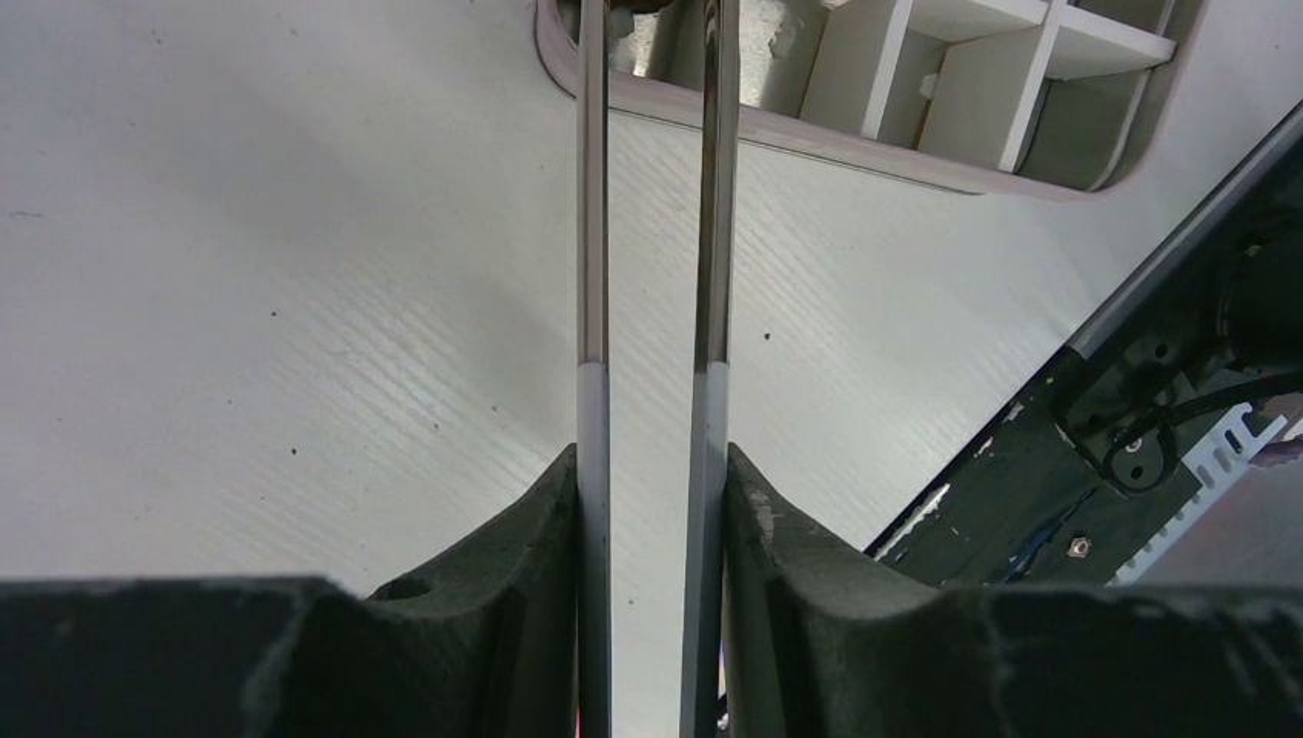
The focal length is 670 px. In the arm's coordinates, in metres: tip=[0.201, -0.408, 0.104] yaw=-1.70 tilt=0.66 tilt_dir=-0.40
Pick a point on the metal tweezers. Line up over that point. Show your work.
Metal tweezers: pixel (707, 469)
Spot straight below the gripper: (603, 361)
Error right in the image ~ 0.003 m
Error up in the image ~ 0.010 m, ignoring height (the point only appears below the landing spot because of the viewpoint)
Image right, in the arm's axes = (cos(yaw), sin(yaw)) = (cos(-1.70), sin(-1.70)) = (-0.129, -0.992)
Image up, in the arm's axes = (-sin(yaw), cos(yaw)) = (0.992, -0.129)
Move = error right * image right + error up * image up = 0.003 * (-0.129, -0.992) + 0.010 * (0.992, -0.129) = (0.010, -0.004) m
New position = tip + move = (0.201, -0.408) + (0.010, -0.004) = (0.211, -0.412) m
Length of the move = sqrt(0.010**2 + (-0.004)**2) = 0.011 m
Lined up to begin with (within 0.02 m)? 0.011 < 0.02, so yes
